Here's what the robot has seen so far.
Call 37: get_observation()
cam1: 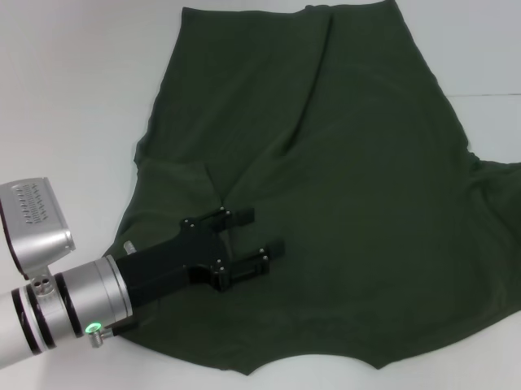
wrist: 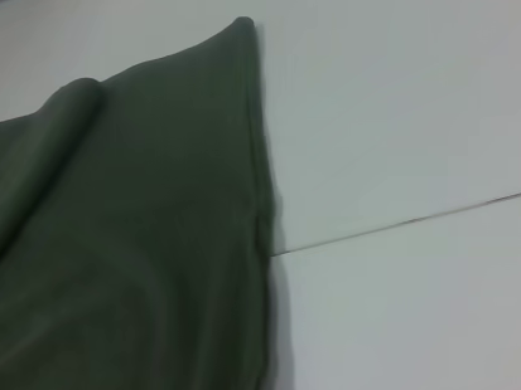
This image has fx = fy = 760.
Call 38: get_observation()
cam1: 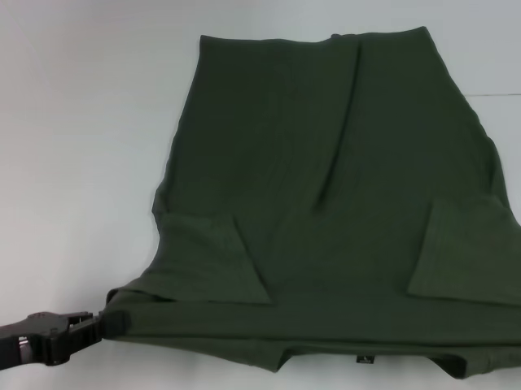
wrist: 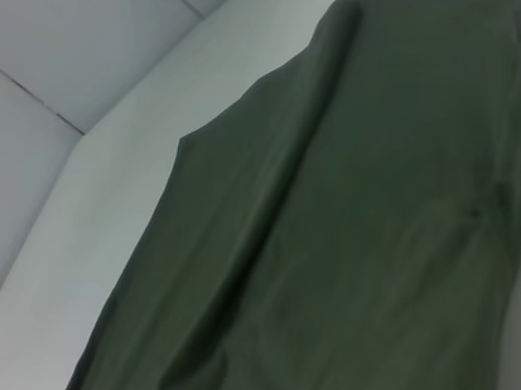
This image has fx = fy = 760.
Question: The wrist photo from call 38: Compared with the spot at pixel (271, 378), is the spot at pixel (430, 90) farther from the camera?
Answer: Yes

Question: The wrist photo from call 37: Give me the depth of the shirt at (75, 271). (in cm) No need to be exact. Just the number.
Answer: 46

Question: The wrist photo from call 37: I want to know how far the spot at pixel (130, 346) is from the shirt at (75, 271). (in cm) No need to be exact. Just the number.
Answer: 9

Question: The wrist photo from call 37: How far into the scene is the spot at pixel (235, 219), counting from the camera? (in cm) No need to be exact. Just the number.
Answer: 44

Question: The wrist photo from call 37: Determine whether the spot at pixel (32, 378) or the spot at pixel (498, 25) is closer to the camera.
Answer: spot at pixel (32, 378)

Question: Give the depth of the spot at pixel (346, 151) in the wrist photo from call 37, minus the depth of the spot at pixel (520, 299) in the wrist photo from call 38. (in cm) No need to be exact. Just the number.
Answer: 11

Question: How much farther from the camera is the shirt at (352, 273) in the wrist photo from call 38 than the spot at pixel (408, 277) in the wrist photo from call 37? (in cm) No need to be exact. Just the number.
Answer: 9

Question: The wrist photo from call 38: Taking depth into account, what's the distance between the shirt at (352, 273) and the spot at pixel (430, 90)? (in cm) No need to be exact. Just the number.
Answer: 15

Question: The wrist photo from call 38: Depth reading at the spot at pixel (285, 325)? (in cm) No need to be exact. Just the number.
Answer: 47

